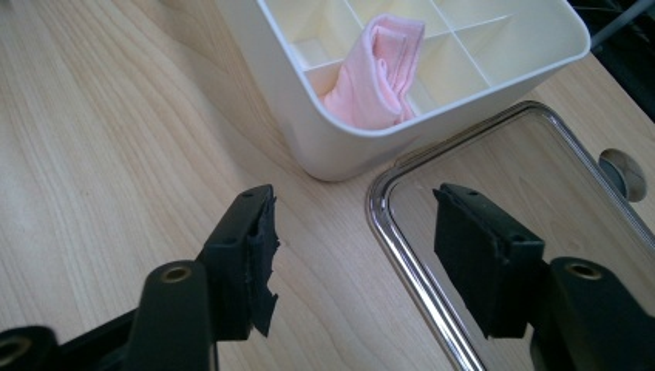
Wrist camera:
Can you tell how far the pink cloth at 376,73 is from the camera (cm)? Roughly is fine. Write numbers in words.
seventeen centimetres

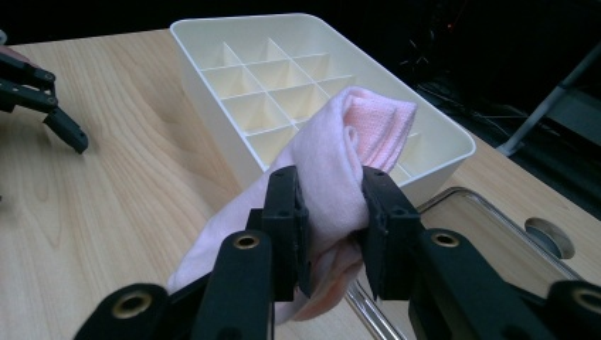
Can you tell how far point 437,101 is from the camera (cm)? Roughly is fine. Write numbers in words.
one hundred seventy-two centimetres

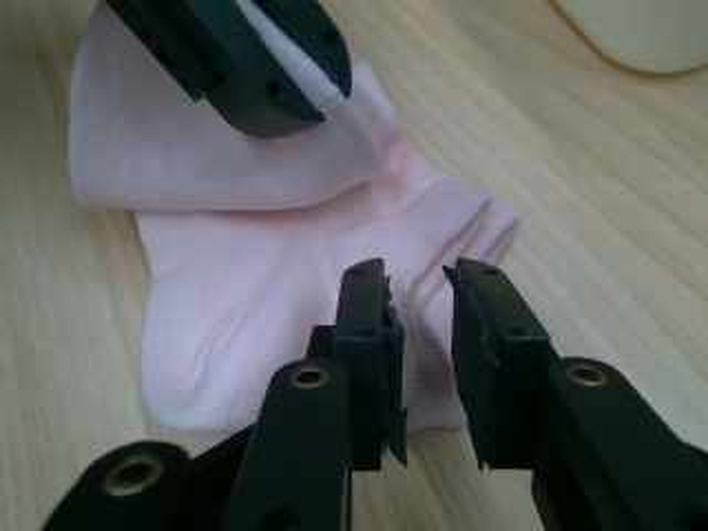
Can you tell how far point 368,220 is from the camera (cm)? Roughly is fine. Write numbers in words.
twelve centimetres

